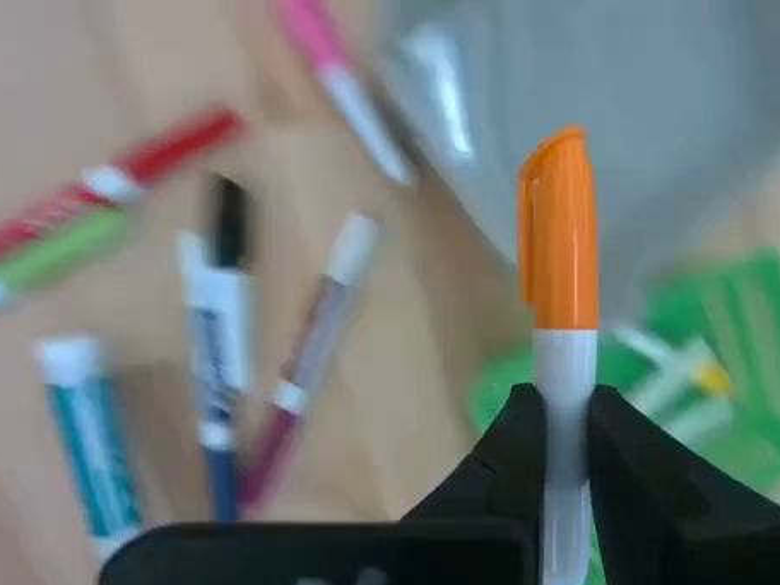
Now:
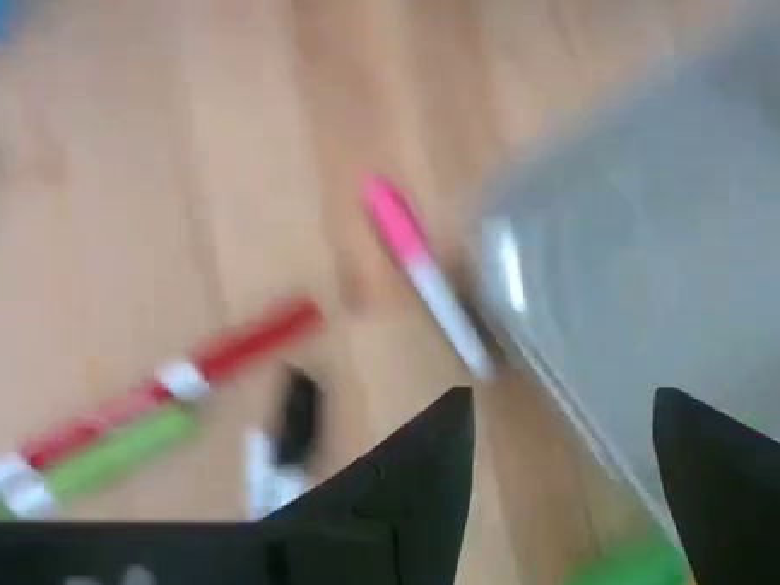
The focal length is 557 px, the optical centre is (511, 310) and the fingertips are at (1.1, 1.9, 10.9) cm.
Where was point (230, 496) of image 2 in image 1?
[171, 290]
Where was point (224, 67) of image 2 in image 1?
out of view
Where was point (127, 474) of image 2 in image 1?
[71, 270]
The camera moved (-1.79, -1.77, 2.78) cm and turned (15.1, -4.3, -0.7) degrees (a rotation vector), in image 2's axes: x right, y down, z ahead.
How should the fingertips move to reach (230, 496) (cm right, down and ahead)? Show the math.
Same point in image 1: (171, 290)
Lens distortion: small
Corrected for the turn = (171, 290) rotated by (-15.1, 4.3, 0.7) degrees = (218, 433)
Parallax in y = 433 − 496 = -63 px
Pixels from centre = 433 − 310 = 123 px
Depth = (focal length × move down − pixels from centre × move ahead) / parallax = (557 × (-1.77) − 123 × 2.78) / (-63) = (-985.89 − 341.94) / (-63) = -1327.83 / (-63) = 21.1 cm
Right of the camera ≈ -10.8 cm
Down from the camera ≈ 7.1 cm
Offset = (right, down, depth) − fingertips = (-10.8, 7.1, 21.1) − (1.1, 1.9, 10.9) = (-11.9, 5.2, 10.2) cm
Between the fingers? no
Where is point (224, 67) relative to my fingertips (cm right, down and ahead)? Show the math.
Same point in image 1: out of view, so can't triangulate
Estimated depth ≈ 21.9 cm
Right of the camera ≈ -11.4 cm
Down from the camera ≈ -9.7 cm
Offset = (right, down, depth) − fingertips = (-11.4, -9.7, 21.9) − (1.1, 1.9, 10.9) = (-12.5, -11.6, 11.0) cm
Between the fingers? no
